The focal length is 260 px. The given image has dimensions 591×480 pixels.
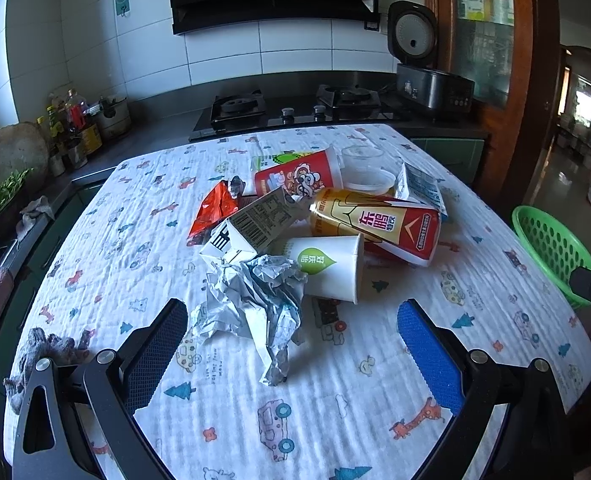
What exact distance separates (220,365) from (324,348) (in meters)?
0.096

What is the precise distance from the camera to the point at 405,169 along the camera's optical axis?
352mm

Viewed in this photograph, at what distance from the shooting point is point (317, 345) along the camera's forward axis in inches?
8.82

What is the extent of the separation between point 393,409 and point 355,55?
130.2 centimetres

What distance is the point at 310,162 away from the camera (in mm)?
332

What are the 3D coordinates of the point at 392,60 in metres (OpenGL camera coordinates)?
(0.489, 0.887, -1.002)

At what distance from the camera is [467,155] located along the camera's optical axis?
2.701ft

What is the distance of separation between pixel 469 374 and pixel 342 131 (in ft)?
2.145

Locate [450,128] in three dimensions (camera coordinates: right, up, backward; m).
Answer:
(0.553, 0.388, -0.747)

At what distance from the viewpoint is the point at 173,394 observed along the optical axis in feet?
0.610

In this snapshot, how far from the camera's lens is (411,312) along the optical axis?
10.0cm

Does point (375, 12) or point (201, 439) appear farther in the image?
point (375, 12)

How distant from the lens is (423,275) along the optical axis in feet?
0.898

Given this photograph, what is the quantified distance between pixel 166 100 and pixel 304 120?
2.247ft

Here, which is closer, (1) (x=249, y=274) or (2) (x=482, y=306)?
(1) (x=249, y=274)

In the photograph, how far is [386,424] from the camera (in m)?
0.162

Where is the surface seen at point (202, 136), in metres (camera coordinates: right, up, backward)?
(-0.275, 0.303, -0.695)

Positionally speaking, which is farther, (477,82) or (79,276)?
(477,82)

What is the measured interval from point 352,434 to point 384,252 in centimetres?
18.1

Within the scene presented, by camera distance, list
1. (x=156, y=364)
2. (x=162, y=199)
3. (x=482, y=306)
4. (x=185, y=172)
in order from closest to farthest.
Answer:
(x=156, y=364)
(x=482, y=306)
(x=162, y=199)
(x=185, y=172)

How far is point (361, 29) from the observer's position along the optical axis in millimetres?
888

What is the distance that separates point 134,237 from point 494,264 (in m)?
0.524

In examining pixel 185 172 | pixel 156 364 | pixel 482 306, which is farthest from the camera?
pixel 185 172
